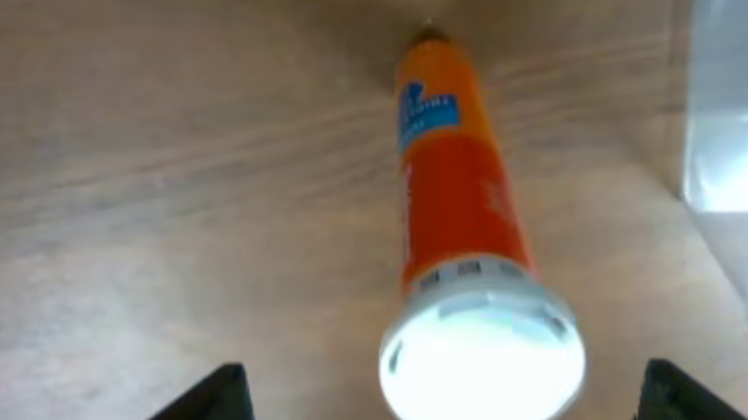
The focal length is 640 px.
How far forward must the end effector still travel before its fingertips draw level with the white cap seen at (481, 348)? The white cap seen at (481, 348) is 13 mm ahead.
